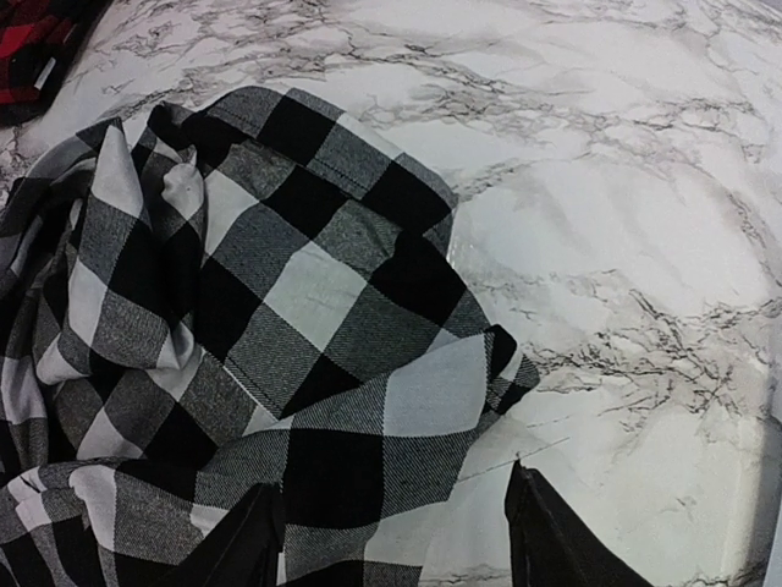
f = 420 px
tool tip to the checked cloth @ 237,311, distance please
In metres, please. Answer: roughly 0.135 metres
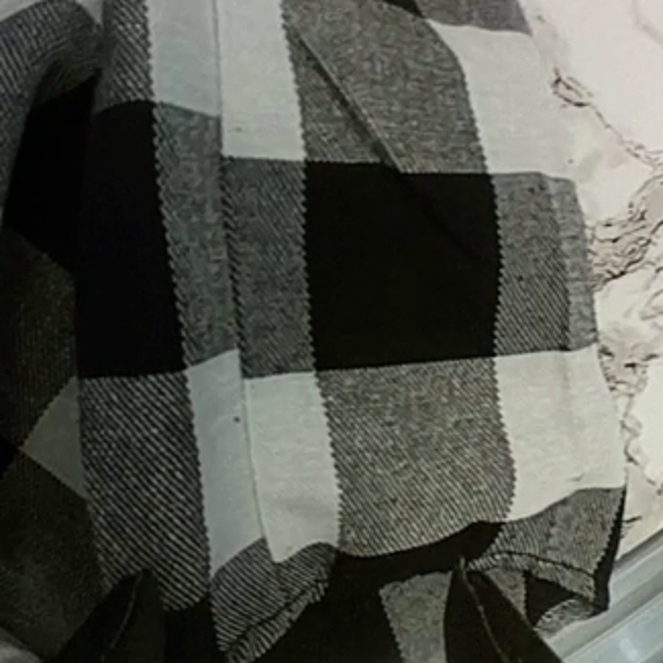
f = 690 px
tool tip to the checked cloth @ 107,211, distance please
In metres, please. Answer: roughly 0.066 metres
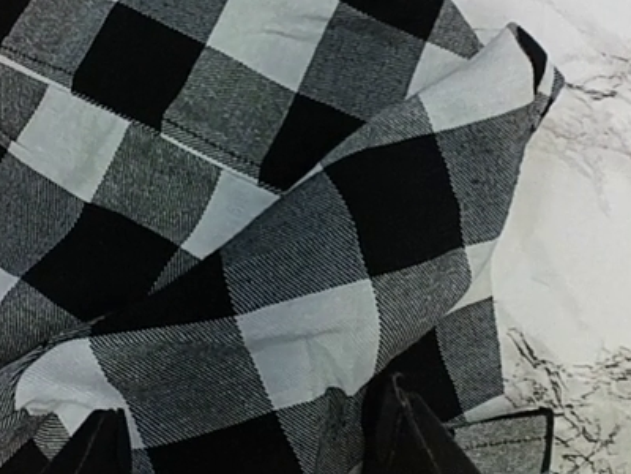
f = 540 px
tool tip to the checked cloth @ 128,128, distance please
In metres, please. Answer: roughly 0.128 metres
